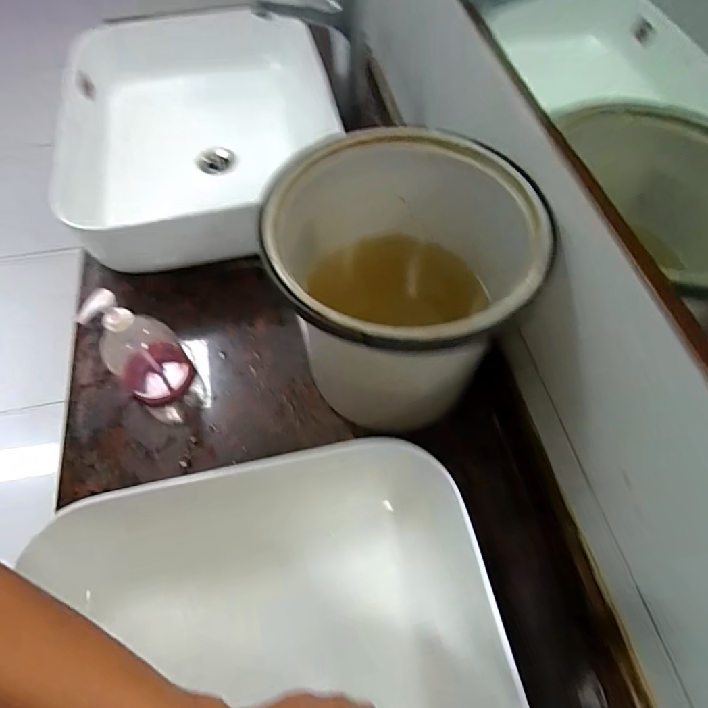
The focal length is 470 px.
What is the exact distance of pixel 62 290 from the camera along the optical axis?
1.698 metres

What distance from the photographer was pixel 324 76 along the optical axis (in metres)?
0.844

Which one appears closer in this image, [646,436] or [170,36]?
[646,436]

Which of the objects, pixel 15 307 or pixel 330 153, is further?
pixel 15 307

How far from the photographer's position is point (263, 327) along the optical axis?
0.666 m

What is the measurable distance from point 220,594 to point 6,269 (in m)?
1.700

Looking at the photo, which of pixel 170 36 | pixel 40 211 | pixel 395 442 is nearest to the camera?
pixel 395 442

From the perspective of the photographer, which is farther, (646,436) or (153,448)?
(153,448)

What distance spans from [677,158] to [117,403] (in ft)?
2.420

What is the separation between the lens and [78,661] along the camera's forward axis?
259 mm

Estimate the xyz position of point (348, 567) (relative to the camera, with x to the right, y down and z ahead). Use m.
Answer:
(-0.005, 0.216, 0.477)

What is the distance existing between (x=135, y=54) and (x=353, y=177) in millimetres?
599

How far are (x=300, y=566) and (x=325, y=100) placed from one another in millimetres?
811

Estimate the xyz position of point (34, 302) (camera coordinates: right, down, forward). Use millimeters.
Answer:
(-1164, -186, 1712)

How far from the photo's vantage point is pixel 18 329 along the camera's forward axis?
5.781 feet

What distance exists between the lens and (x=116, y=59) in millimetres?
855

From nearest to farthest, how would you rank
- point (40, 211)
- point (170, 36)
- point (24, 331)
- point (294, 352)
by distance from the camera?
1. point (294, 352)
2. point (170, 36)
3. point (40, 211)
4. point (24, 331)

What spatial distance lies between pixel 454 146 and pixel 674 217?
0.312 meters

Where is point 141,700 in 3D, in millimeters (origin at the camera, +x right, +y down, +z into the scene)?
(-116, 189, 257)

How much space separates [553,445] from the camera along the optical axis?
495mm

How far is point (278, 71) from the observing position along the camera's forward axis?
33.01 inches

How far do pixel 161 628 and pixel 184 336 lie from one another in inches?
14.28

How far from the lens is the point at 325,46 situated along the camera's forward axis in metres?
0.707
